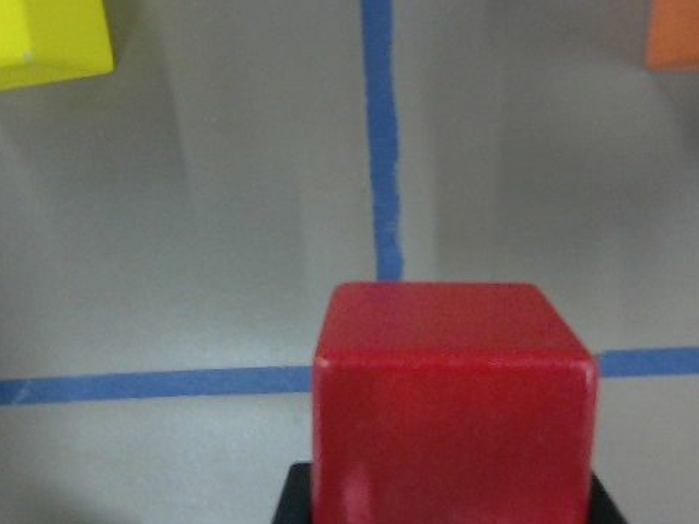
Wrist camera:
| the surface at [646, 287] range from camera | 21.5 centimeters |
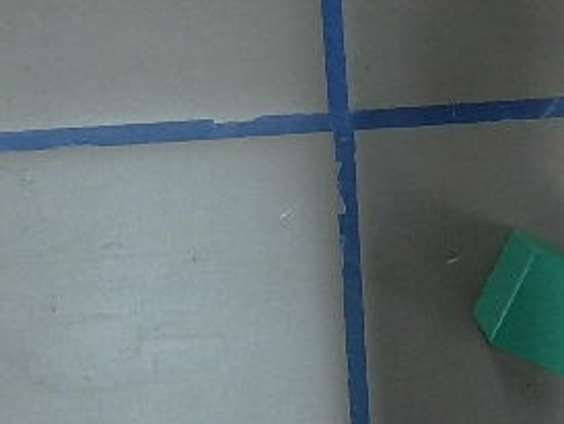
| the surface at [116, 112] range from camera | 47.1 centimeters |
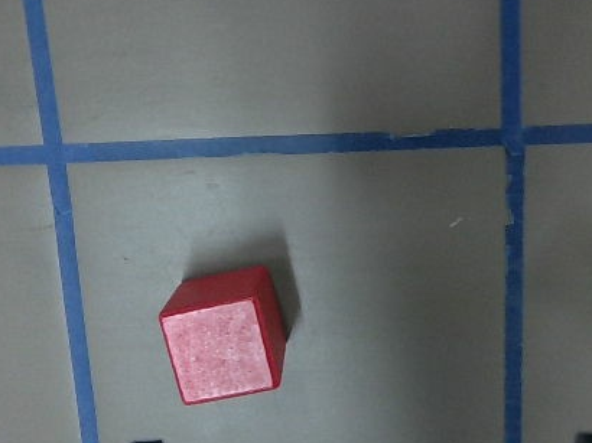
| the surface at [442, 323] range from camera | 34.6 centimeters |
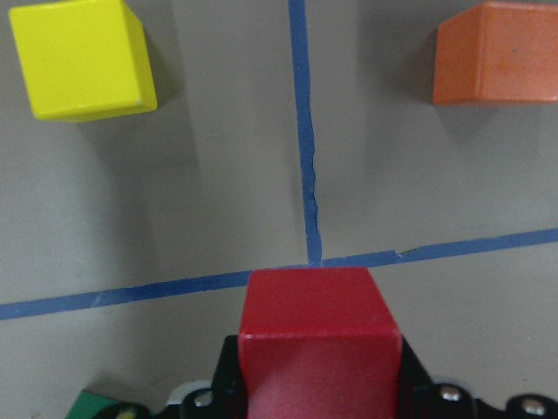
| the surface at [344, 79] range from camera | 23.1 centimeters |
